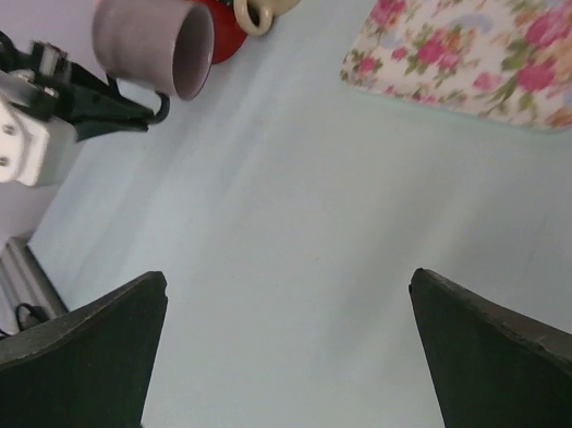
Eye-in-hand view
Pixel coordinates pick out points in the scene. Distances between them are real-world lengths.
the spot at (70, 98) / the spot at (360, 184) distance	23.2 cm
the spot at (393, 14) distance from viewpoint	40.9 cm
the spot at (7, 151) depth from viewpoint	24.1 cm
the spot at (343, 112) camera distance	40.4 cm
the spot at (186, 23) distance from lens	41.6 cm
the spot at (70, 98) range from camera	30.4 cm
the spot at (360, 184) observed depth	36.6 cm
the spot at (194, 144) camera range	52.7 cm
